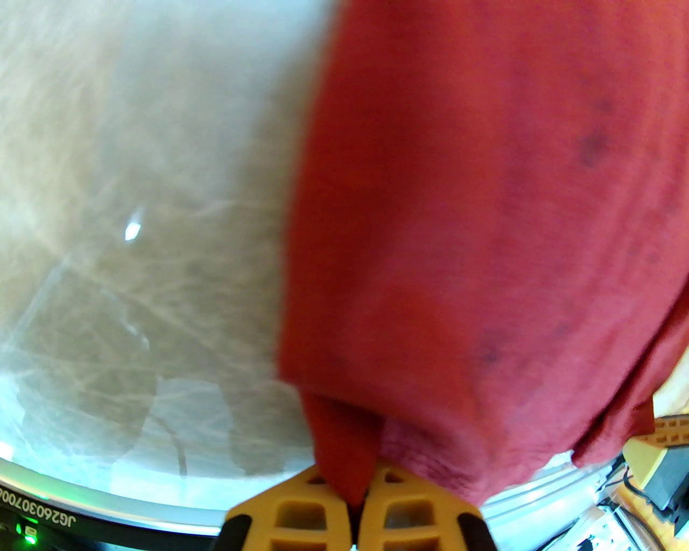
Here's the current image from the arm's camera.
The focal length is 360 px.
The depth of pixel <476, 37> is 4.4 centimeters.
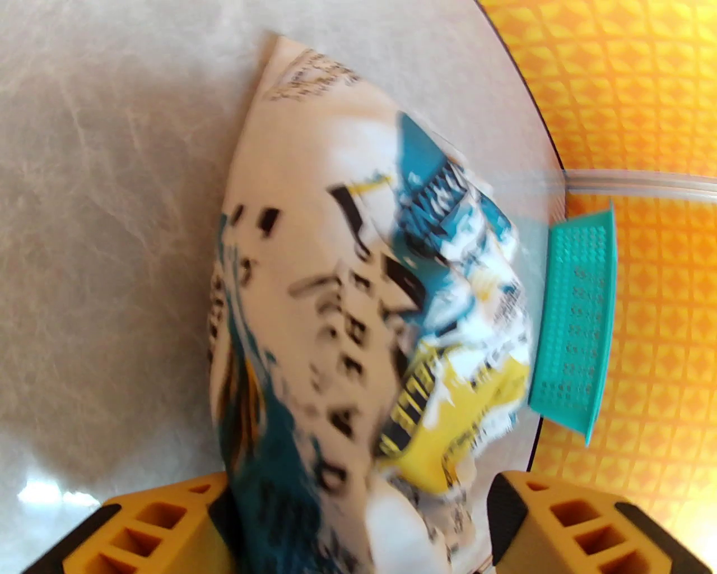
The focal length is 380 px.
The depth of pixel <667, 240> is 51.9 centimeters.
